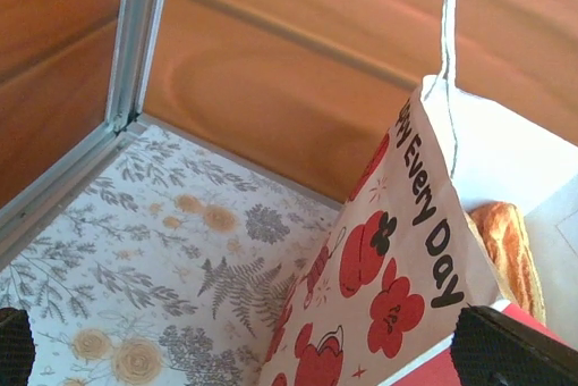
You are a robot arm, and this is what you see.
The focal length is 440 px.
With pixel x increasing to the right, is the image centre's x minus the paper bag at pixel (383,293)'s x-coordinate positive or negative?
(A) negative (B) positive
(A) negative

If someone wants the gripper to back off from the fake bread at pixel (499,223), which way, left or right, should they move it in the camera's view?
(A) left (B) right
(A) left

